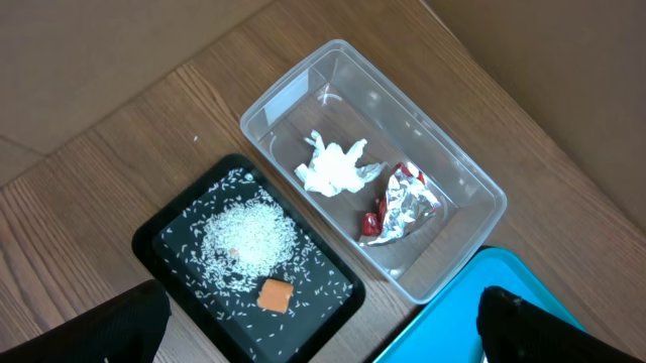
Prompt: Does the black tray at (293, 333) lie closer than 90 cm to the tips of the claw? (Y/N)
Response: Y

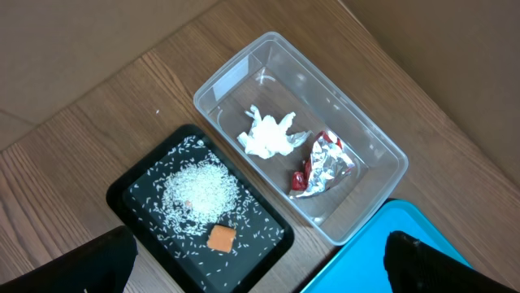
Prompt: Does the black tray at (237, 268) lie closer than 20 cm to the tips of the claw? (Y/N)
Response: N

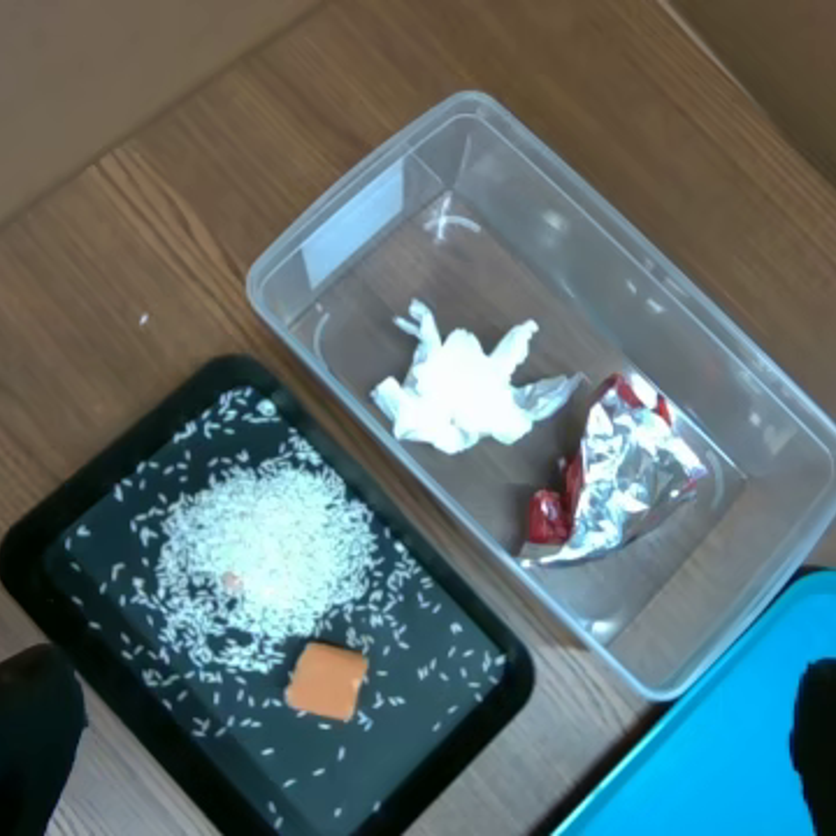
Prompt: Does the black tray at (61, 570) lie closer than 80 cm to the tips of the claw? (Y/N)
Response: Y

